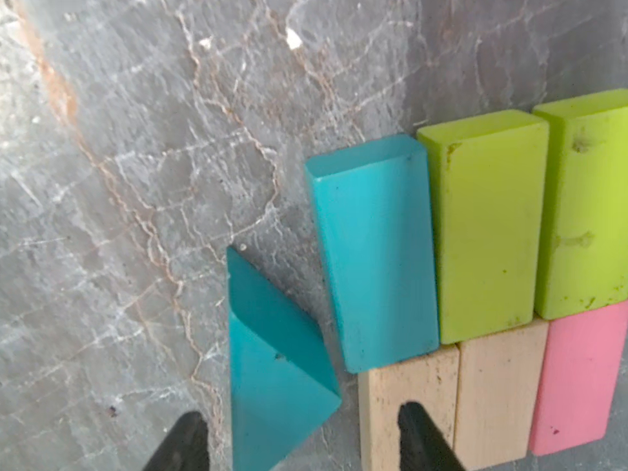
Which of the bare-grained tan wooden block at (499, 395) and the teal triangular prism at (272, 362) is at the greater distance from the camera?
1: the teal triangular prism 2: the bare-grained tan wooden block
2: the bare-grained tan wooden block
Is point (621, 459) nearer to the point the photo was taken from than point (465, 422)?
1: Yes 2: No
2: No
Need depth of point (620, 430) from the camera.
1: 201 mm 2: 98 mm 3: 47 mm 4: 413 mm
1: 201 mm
